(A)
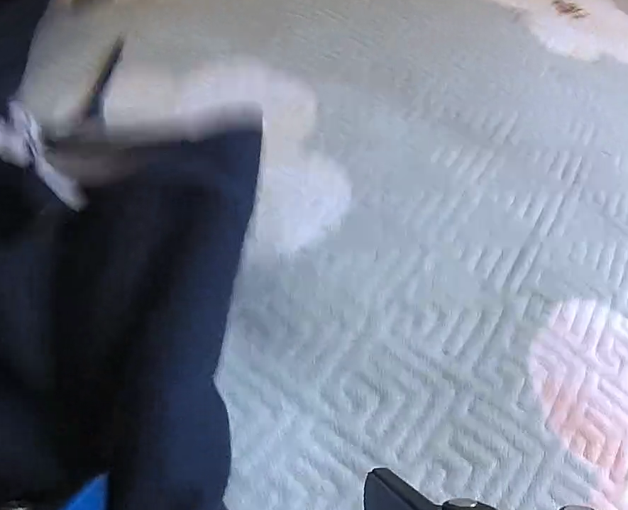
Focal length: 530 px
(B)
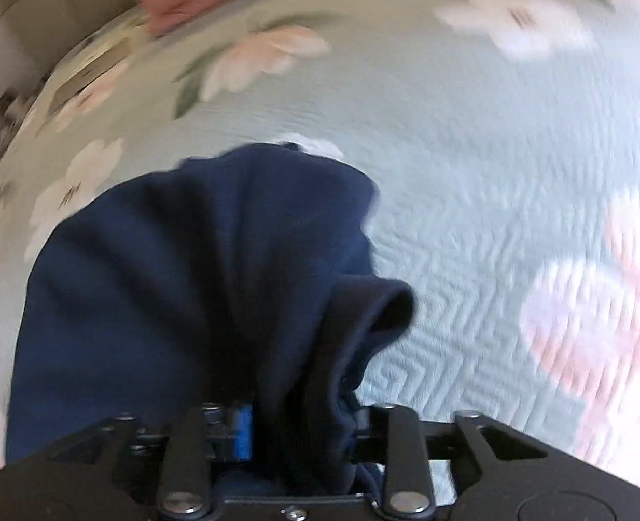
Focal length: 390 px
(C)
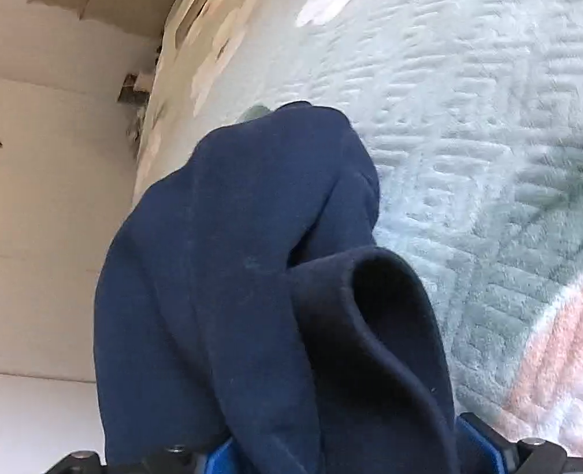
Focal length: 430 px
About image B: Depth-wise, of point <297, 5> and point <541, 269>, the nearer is point <541, 269>.
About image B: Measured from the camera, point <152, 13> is 0.66 m away.
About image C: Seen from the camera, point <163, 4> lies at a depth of 1.50 m.
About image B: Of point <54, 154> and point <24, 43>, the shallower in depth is point <54, 154>.
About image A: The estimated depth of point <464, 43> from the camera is 0.35 m.
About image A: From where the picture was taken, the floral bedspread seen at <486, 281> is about 0.22 m away.
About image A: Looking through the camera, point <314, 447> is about 0.17 m away.
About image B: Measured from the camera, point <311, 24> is 0.45 m away.
